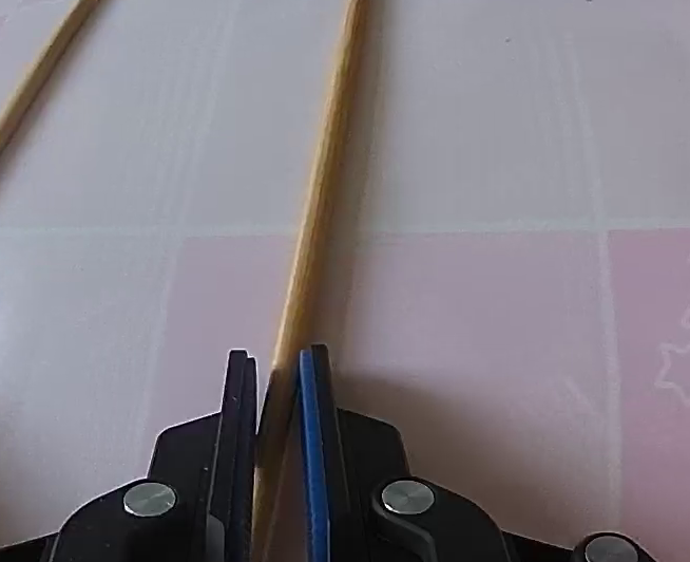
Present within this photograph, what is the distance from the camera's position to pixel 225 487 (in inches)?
3.25

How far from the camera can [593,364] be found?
121 millimetres

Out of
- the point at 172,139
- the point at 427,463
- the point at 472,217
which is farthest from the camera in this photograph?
the point at 172,139

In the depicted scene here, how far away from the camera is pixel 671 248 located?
0.418ft

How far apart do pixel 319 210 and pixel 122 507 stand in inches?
3.33

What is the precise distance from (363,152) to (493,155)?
31 millimetres

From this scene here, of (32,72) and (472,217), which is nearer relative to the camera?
(472,217)

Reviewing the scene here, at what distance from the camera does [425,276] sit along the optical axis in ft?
0.45

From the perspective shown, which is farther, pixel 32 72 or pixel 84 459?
pixel 32 72

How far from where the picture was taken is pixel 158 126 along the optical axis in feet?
0.55

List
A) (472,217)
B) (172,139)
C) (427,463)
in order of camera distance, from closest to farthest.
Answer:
(427,463), (472,217), (172,139)

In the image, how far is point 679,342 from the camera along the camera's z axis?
0.12m

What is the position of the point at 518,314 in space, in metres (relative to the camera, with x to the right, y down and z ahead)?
(0.035, 0.007, 0.129)

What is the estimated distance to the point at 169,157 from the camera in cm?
16.2

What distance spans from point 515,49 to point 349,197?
60 millimetres

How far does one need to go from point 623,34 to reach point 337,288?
0.10 metres

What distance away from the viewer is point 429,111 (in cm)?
15.3

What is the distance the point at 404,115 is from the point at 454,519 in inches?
4.08

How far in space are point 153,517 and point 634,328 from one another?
0.318 feet

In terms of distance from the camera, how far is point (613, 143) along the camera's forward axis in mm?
140

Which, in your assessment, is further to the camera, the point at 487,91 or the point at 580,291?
the point at 487,91

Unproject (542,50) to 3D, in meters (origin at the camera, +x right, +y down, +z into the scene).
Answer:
(0.052, -0.058, 0.155)

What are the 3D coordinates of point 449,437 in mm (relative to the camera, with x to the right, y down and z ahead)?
(20, 30, 121)
